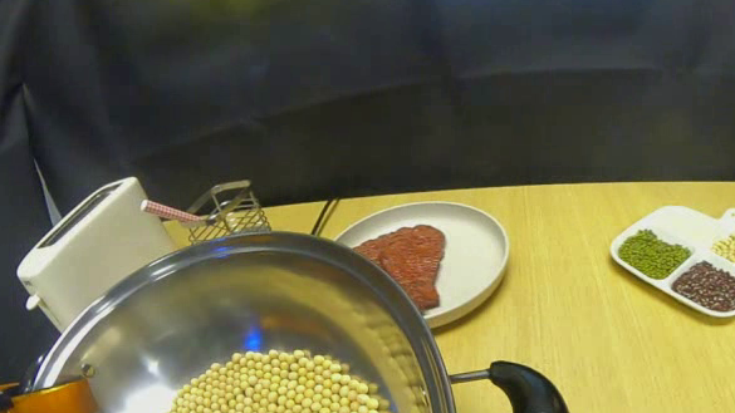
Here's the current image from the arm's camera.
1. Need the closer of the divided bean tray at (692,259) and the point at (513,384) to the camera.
Should be the point at (513,384).
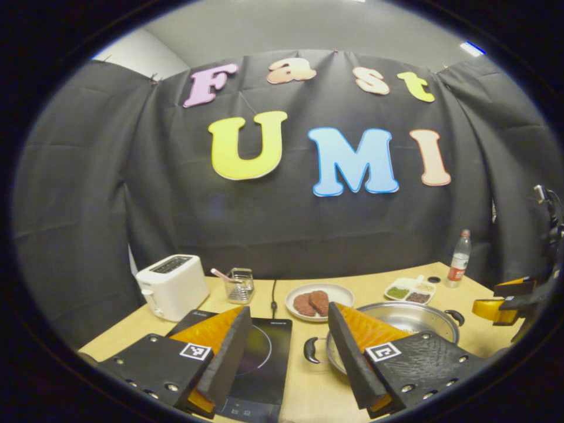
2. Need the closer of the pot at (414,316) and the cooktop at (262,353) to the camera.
Should be the cooktop.
